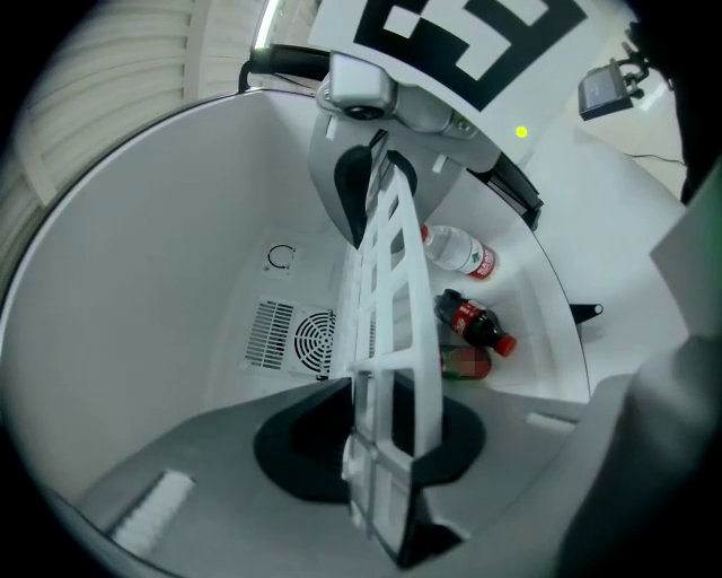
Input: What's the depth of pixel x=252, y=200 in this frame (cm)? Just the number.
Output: 17.7
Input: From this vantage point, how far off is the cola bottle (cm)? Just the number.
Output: 22.2
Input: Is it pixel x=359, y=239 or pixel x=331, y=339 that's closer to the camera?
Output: pixel x=359, y=239
